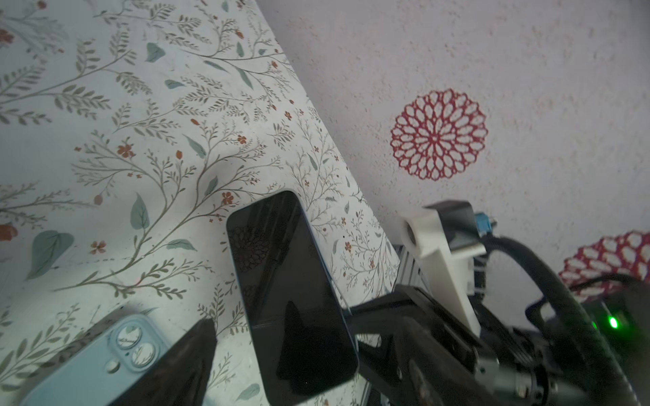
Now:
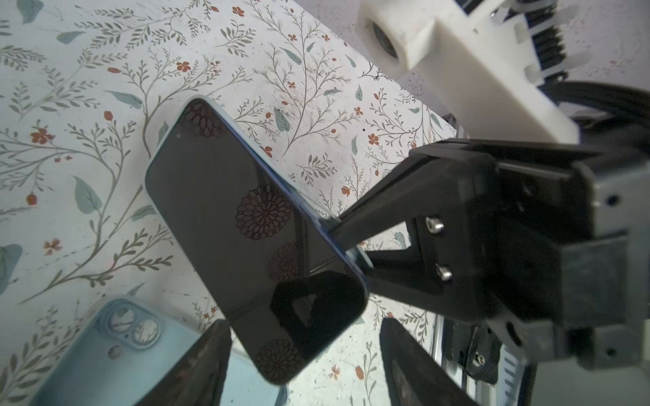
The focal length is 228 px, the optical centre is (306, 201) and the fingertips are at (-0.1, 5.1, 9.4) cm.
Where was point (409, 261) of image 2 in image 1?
[379, 357]
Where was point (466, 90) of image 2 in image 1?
[438, 279]
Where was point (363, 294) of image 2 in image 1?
[356, 366]
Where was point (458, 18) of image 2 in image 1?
[447, 252]
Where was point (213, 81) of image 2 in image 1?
[258, 158]
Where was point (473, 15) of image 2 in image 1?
[453, 255]
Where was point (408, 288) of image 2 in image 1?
[377, 375]
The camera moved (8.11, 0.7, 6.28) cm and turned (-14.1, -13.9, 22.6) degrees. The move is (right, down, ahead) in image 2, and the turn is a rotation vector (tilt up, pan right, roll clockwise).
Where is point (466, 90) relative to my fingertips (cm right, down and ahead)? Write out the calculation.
In image 1: (438, 279)
Lens distortion: small, but non-square pixels can throw off triangulation
Estimated depth ≈ 8.9 cm
Right of the camera ≈ 6.3 cm
Down from the camera ≈ -4.1 cm
From the fingertips = (right, down, depth) − fingertips = (6.3, -4.1, 8.9) − (-0.1, 5.1, 9.4) = (6.4, -9.2, -0.5) cm
Would closing now pinch that exact spot? no
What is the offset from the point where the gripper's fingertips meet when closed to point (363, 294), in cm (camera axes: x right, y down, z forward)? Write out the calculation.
In image 1: (356, 366)
Lens distortion: small
Without the rotation = (356, 366) rotated by (14.1, 13.9, -22.6) degrees = (457, 266)
Shift in x = 457 − 363 = 94 px
Pixels from centre = 457 − 306 = 151 px
Depth = (focal length × move right − pixels from centre × move ahead) / shift = (228 × 8.11 − 151 × 6.28) / 94 = (1849.08 − 948.28) / 94 = 900.8 / 94 = 9.6 cm
Right of the camera ≈ 2.4 cm
Down from the camera ≈ 3.7 cm
From the fingertips = (right, down, depth) − fingertips = (2.4, 3.7, 9.6) − (-0.1, 5.1, 9.4) = (2.5, -1.4, 0.2) cm
Would closing now pinch that exact spot? maybe
